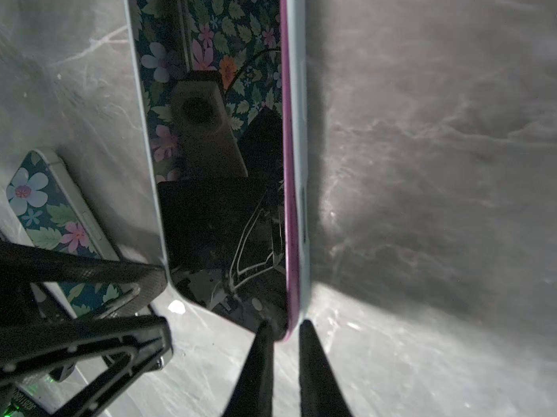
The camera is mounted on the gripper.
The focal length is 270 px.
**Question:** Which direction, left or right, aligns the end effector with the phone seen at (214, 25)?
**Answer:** left

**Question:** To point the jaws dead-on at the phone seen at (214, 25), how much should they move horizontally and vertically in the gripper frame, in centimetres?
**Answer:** 2.4 to the left; 9.2 up

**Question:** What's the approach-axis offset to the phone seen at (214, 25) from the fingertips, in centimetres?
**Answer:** 5.4

